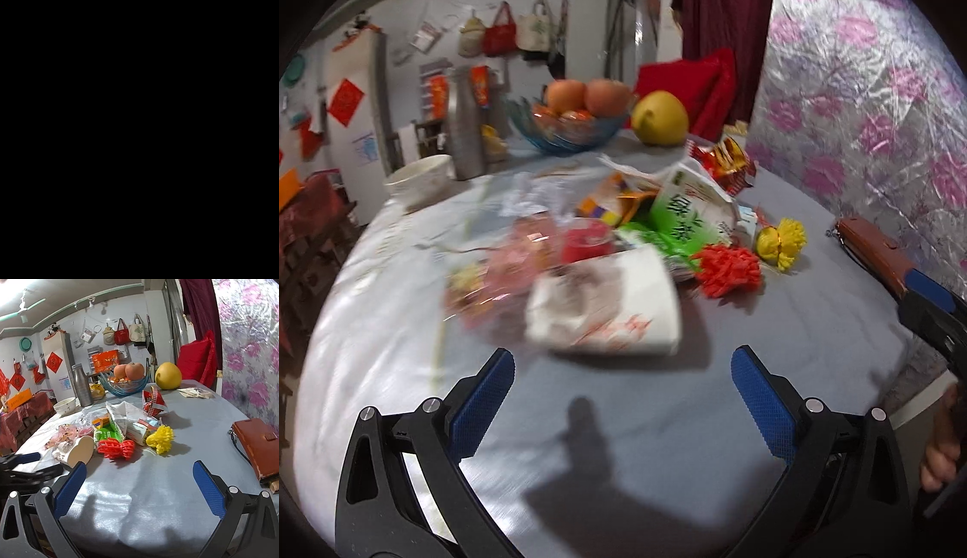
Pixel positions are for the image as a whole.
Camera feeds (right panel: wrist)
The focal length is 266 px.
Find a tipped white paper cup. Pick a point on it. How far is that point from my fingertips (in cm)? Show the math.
Where the fingertips would meet: at (623, 344), depth ~ 13.1 cm
Tipped white paper cup: at (610, 305), depth ~ 13.7 cm
Forward = object depth - fingertip depth = 13.7 - 13.1 = 0.6 cm
Right of the fingertips ~ -0.7 cm
Down from the fingertips ~ -1.9 cm
Total distance = sqrt(forward**2 + right**2 + down**2) = sqrt(0.6**2 + (-0.7)**2 + (-1.9)**2) = 2.1 cm
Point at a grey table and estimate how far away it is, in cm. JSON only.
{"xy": [774, 344], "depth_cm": 17.0}
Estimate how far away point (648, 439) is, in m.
0.122
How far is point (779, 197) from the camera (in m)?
0.386
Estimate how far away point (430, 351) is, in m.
0.147
